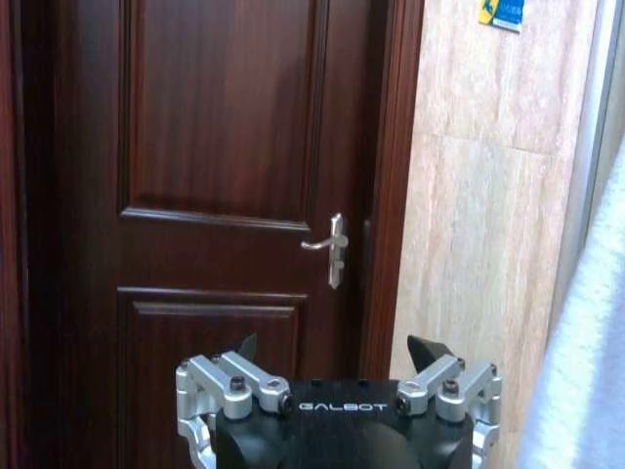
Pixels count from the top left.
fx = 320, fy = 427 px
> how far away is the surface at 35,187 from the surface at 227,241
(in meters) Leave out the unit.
0.358
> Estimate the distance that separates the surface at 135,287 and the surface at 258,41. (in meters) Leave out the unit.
0.500
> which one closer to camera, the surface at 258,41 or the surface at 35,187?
surface at 35,187
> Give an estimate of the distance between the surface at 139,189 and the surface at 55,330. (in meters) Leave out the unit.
0.281
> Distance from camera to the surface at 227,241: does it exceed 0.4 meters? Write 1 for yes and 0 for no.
1
